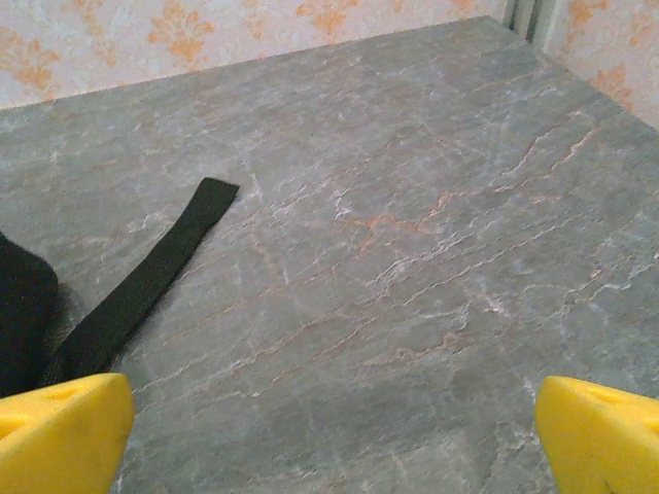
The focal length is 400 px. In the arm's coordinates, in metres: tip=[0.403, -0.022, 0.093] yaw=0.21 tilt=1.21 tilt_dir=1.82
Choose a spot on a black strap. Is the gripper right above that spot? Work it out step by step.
Black strap: pixel (93, 344)
Going straight down, the gripper lands at: (359, 478)
Error right in the image ~ -0.124 m
Error up in the image ~ 0.058 m
Image right, in the arm's axes = (cos(yaw), sin(yaw)) = (cos(0.21), sin(0.21)) = (0.978, 0.208)
Image up, in the arm's axes = (-sin(yaw), cos(yaw)) = (-0.208, 0.978)
Move = error right * image right + error up * image up = -0.124 * (0.978, 0.208) + 0.058 * (-0.208, 0.978) = (-0.133, 0.031) m
New position = tip + move = (0.403, -0.022) + (-0.133, 0.031) = (0.270, 0.009) m
Distance to move = sqrt((-0.133)**2 + 0.031**2) = 0.137 m
Lined up (within 0.02 m)? 0.137 >= 0.02, so no
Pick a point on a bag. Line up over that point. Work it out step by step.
Bag: pixel (28, 280)
Going straight down, the gripper lands at: (359, 478)
Error right in the image ~ -0.154 m
Error up in the image ~ 0.082 m
Image right, in the arm's axes = (cos(yaw), sin(yaw)) = (cos(0.21), sin(0.21)) = (0.978, 0.208)
Image up, in the arm's axes = (-sin(yaw), cos(yaw)) = (-0.208, 0.978)
Move = error right * image right + error up * image up = -0.154 * (0.978, 0.208) + 0.082 * (-0.208, 0.978) = (-0.168, 0.048) m
New position = tip + move = (0.403, -0.022) + (-0.168, 0.048) = (0.235, 0.026) m
Distance to move = sqrt((-0.168)**2 + 0.048**2) = 0.175 m
Lined up to begin with (within 0.02 m)? 0.175 >= 0.02, so no
